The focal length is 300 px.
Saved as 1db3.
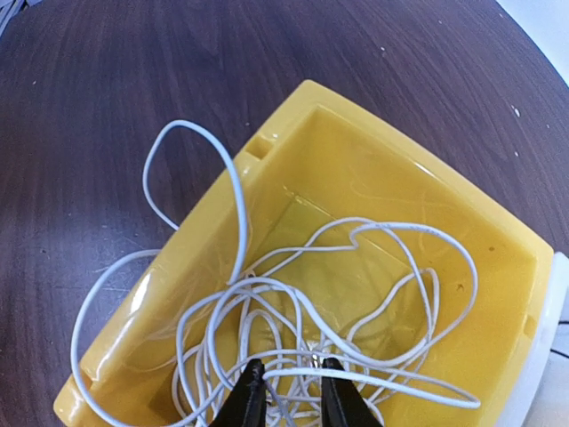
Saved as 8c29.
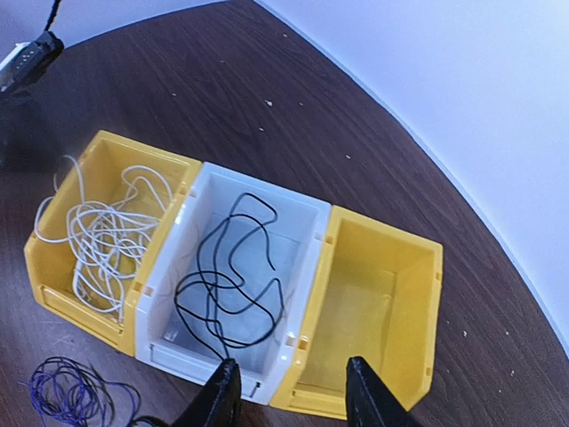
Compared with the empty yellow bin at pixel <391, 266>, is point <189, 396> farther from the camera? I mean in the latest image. No.
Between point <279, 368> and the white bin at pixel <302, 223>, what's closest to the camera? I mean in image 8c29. point <279, 368>
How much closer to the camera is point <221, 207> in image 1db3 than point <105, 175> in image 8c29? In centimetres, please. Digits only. 18.7
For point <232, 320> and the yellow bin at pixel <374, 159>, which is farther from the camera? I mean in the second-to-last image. point <232, 320>
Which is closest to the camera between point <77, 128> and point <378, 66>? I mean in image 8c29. point <77, 128>
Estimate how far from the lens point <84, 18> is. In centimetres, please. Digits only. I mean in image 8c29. 42.5
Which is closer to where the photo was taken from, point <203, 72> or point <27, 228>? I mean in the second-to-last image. point <27, 228>
